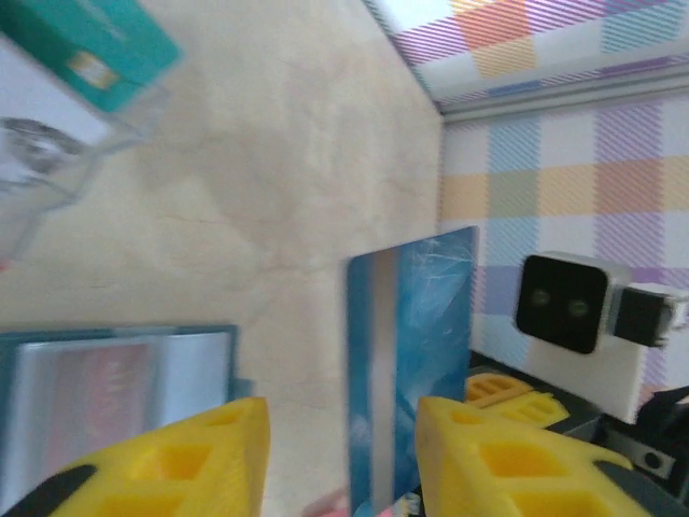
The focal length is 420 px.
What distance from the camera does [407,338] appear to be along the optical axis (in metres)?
0.12

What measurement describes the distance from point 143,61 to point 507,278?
2.326 ft

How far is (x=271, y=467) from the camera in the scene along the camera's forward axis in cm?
36.7

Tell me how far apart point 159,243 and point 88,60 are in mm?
145

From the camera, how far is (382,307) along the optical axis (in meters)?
0.11

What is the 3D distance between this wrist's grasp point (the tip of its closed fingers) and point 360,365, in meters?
0.02

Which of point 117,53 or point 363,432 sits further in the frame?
point 117,53

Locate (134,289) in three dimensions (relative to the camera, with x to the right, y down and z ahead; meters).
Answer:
(-0.123, 0.018, 0.254)

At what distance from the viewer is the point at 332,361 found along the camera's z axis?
45.3cm

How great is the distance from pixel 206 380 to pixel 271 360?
8.2cm

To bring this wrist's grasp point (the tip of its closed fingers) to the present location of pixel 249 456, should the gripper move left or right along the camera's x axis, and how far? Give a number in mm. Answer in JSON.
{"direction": "left", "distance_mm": 17}

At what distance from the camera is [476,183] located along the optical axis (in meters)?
0.80

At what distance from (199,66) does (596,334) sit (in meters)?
0.29

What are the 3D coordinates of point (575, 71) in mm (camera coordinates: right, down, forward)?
(385, -306, 679)

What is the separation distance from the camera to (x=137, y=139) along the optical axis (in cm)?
25.4

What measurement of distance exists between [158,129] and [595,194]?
689 mm

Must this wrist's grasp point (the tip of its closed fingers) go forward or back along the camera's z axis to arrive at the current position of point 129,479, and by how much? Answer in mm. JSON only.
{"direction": "back", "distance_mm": 33}

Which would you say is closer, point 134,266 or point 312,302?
point 134,266

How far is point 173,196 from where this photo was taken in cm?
27.8

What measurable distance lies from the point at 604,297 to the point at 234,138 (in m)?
0.27

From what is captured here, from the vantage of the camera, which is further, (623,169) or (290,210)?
(623,169)

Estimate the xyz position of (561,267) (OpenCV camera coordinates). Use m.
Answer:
(0.103, 0.004, 0.194)

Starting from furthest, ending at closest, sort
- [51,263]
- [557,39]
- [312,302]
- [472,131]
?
1. [472,131]
2. [557,39]
3. [312,302]
4. [51,263]

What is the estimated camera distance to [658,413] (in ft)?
0.72

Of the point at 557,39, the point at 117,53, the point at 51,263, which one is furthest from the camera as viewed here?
the point at 557,39

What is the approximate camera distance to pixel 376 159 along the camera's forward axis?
54.3 cm

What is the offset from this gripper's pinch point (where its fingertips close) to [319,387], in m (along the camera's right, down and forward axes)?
(-0.020, 0.094, 0.337)
